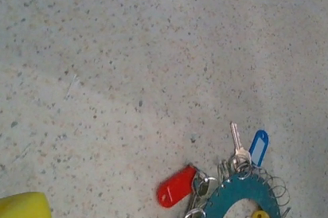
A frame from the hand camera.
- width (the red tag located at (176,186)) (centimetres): 2.3
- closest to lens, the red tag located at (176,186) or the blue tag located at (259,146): red tag
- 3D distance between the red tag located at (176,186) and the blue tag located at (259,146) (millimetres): 127
